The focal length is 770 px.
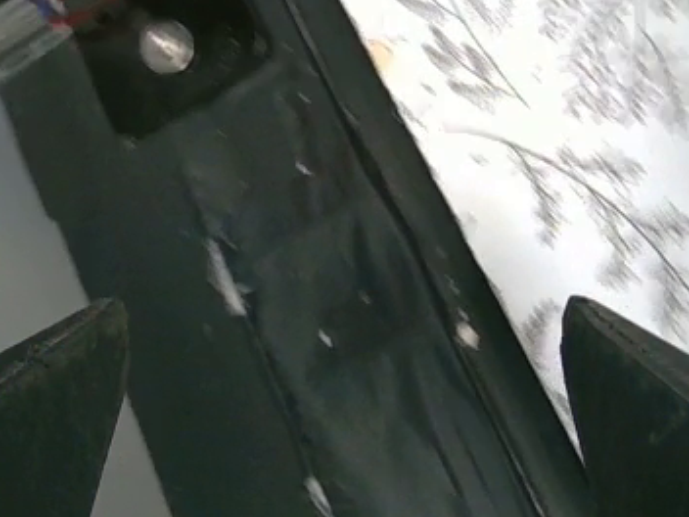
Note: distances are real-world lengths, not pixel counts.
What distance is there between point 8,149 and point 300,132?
125mm

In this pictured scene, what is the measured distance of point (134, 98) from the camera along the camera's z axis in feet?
0.959

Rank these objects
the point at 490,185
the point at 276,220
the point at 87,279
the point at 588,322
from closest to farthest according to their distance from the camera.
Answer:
1. the point at 588,322
2. the point at 490,185
3. the point at 276,220
4. the point at 87,279

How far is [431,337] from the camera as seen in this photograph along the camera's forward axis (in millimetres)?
257

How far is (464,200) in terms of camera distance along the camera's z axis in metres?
0.252

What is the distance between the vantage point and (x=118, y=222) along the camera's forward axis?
29.2 cm

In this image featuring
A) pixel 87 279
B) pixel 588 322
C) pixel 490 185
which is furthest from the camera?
pixel 87 279

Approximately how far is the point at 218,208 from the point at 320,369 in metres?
0.069

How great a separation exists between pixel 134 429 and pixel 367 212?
11.7 cm

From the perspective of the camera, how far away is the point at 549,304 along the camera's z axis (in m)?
0.242

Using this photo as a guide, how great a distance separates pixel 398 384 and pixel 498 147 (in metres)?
0.085

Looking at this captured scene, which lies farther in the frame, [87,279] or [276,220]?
[87,279]

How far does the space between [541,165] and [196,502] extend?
16.6 centimetres

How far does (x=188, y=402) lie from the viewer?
27.9 centimetres

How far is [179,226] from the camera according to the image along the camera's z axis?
0.933ft

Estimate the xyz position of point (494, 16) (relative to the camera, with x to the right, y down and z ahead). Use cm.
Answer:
(5.0, -8.1, 25.2)

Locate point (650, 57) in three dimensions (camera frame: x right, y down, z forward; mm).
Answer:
(96, -63, 237)

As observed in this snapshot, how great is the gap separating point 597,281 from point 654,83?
0.211 ft

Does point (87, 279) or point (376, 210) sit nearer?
point (376, 210)

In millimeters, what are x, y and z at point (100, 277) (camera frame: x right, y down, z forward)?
(-92, 7, 293)

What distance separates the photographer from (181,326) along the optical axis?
28.2 cm

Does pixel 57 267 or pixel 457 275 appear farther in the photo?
pixel 57 267

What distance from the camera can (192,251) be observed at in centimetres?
28.2
